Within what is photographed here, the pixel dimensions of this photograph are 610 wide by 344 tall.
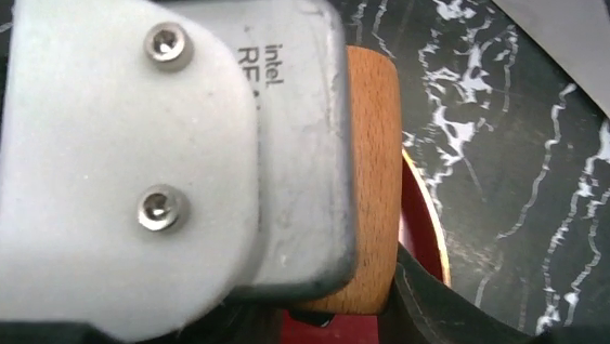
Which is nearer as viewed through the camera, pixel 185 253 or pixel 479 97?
pixel 185 253

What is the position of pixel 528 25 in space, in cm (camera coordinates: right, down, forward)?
(14.9, -9.8, 30.4)

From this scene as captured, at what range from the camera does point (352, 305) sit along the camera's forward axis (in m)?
0.087

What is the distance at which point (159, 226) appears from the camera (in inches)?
2.15

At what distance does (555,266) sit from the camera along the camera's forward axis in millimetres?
278

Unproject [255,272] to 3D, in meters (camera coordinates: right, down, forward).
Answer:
(-0.006, 0.012, 0.058)

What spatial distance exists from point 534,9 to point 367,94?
25.8cm

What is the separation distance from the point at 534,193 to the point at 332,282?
0.874ft

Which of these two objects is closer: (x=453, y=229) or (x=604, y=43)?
(x=453, y=229)

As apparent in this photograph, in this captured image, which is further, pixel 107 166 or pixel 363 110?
pixel 363 110

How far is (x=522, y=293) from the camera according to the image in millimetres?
274

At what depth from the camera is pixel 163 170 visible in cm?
5.7

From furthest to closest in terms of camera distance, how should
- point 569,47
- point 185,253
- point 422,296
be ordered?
point 569,47
point 422,296
point 185,253

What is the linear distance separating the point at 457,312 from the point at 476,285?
21.2 cm

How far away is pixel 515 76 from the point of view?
0.982 ft

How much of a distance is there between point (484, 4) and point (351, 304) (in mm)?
281

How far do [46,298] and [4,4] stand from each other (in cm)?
30.5

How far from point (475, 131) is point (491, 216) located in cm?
5.5

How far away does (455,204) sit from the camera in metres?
0.283

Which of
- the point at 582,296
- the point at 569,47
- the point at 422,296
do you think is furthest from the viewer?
the point at 569,47

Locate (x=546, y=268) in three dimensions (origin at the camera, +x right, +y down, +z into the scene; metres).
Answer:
(0.149, 0.060, 0.277)

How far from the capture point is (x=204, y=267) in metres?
0.055

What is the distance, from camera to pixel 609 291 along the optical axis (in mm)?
276
